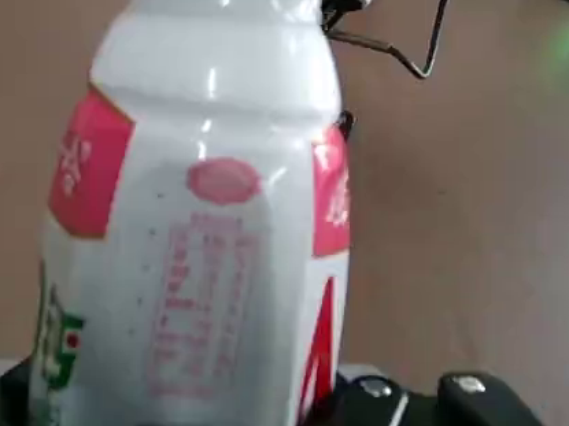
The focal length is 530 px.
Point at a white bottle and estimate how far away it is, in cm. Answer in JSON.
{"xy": [200, 173], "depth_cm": 8.5}
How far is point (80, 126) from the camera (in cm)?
9.1
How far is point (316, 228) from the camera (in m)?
0.090
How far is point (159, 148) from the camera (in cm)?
8.5
